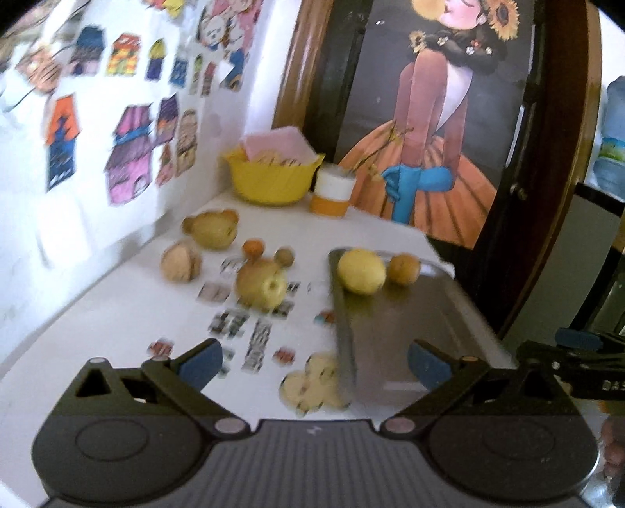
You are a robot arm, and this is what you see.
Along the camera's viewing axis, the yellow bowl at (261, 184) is 53 centimetres out.
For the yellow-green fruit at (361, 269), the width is 6 centimetres.
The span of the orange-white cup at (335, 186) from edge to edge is 8 centimetres.
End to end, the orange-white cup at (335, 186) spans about 11 centimetres.
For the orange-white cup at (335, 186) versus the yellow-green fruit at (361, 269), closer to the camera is the yellow-green fruit.
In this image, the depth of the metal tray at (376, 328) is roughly 31 centimetres.
